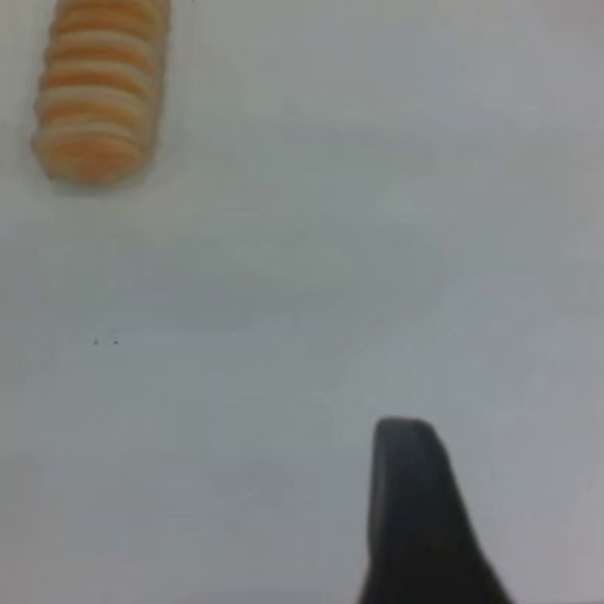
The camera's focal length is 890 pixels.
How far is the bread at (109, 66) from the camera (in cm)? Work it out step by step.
True size: about 6.2 cm
Opposite edges: (46, 57), (163, 75)
Size in pixels = sqrt((163 - 46)^2 + (75 - 57)^2) = 118 px
Distance from the camera = focal length * true size / size in pixels = 890 * 6.2 / 118 = 46.8 cm
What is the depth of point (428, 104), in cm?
50.7
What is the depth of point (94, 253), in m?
0.463
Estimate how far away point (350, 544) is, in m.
0.404
